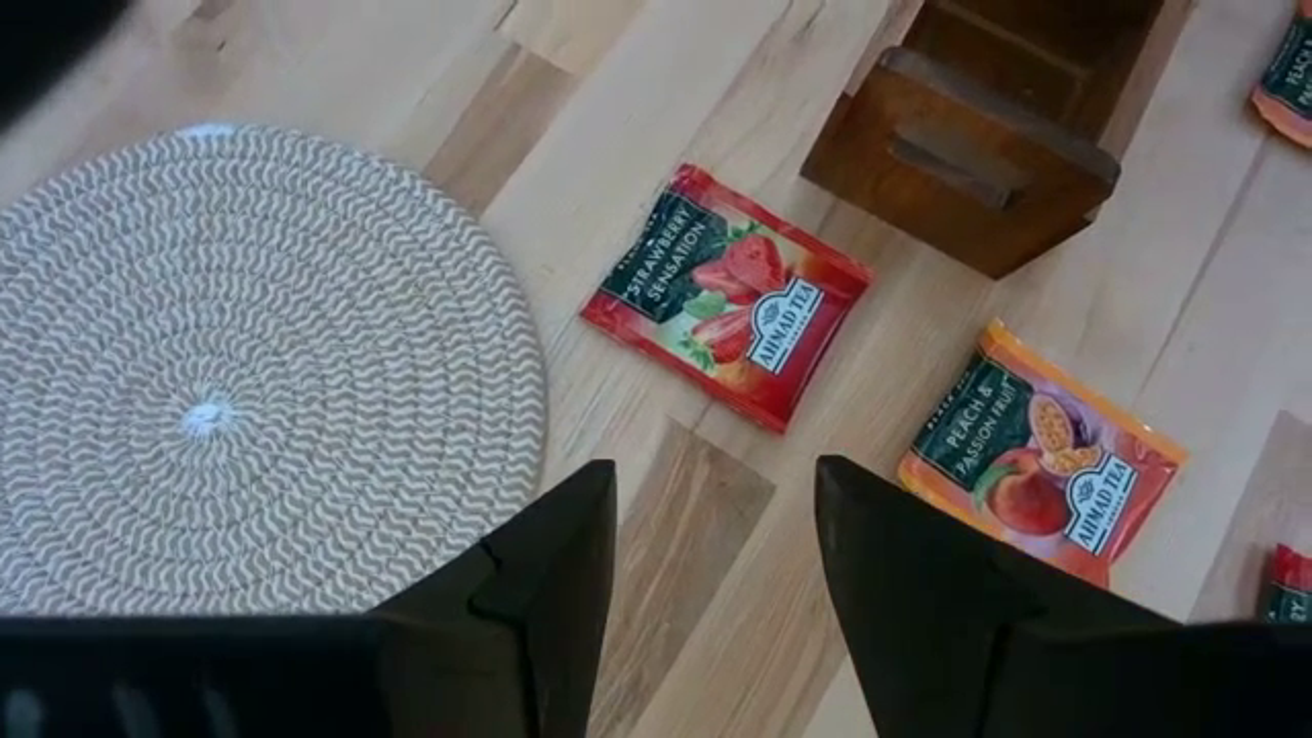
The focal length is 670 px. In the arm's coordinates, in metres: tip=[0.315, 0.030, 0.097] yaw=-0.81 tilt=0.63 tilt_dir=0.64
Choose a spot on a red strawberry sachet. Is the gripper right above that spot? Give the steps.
Red strawberry sachet: pixel (730, 294)
Going straight down, the gripper lands at: (667, 526)
Offset right in the picture ≈ 0.020 m
Offset up in the picture ≈ 0.073 m
Picture right, in the arm's axes = (cos(yaw), sin(yaw)) = (cos(-0.81), sin(-0.81)) = (0.689, -0.724)
Picture up, in the arm's axes = (-sin(yaw), cos(yaw)) = (0.724, 0.689)
Move = offset right × picture right + offset up × picture up = 0.020 × (0.689, -0.724) + 0.073 × (0.724, 0.689) = (0.067, 0.036) m
Target = tip + move = (0.315, 0.030) + (0.067, 0.036) = (0.382, 0.066) m
Distance to move = √(0.067² + 0.036²) = 0.076 m
Lined up (within 0.02 m)? 0.076 ≥ 0.02, so no
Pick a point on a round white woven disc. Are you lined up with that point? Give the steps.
Round white woven disc: pixel (275, 402)
Going straight down, the gripper lands at: (667, 526)
Offset right in the picture ≈ -0.120 m
Offset up in the picture ≈ 0.036 m
Picture right, in the arm's axes = (cos(yaw), sin(yaw)) = (cos(-0.81), sin(-0.81)) = (0.689, -0.724)
Picture up, in the arm's axes = (-sin(yaw), cos(yaw)) = (0.724, 0.689)
Move = offset right × picture right + offset up × picture up = -0.120 × (0.689, -0.724) + 0.036 × (0.724, 0.689) = (-0.057, 0.112) m
Target = tip + move = (0.315, 0.030) + (-0.057, 0.112) = (0.258, 0.142) m
Distance to move = √((-0.057)² + 0.112²) = 0.126 m
Lined up (within 0.02 m)? 0.126 ≥ 0.02, so no
